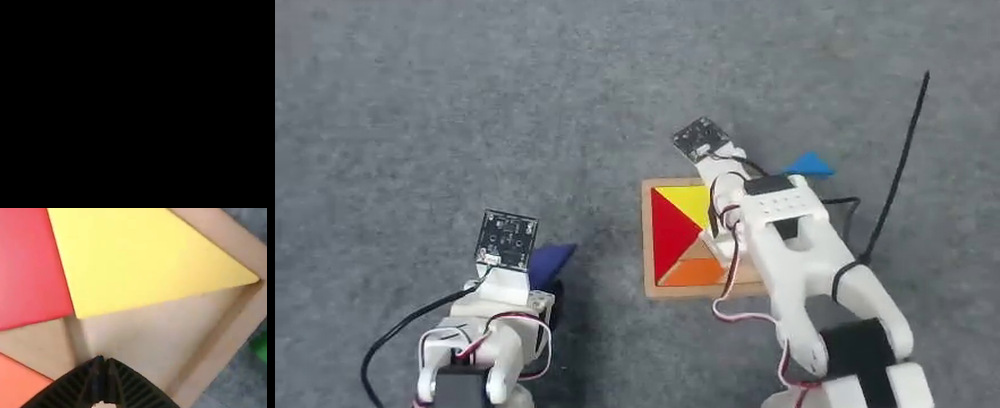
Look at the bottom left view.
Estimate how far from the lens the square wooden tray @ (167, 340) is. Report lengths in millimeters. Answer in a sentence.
From the viewpoint of this photo, the square wooden tray @ (167, 340) is 123 mm away.
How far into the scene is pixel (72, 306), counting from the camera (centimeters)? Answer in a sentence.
Pixel (72, 306) appears at a camera distance of 10.8 cm.
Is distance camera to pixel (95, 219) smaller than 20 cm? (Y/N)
Y.
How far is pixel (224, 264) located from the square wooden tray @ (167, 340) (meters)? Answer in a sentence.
The Euclidean distance from pixel (224, 264) to the square wooden tray @ (167, 340) measures 0.038 m.
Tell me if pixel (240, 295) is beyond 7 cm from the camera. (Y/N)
Y.
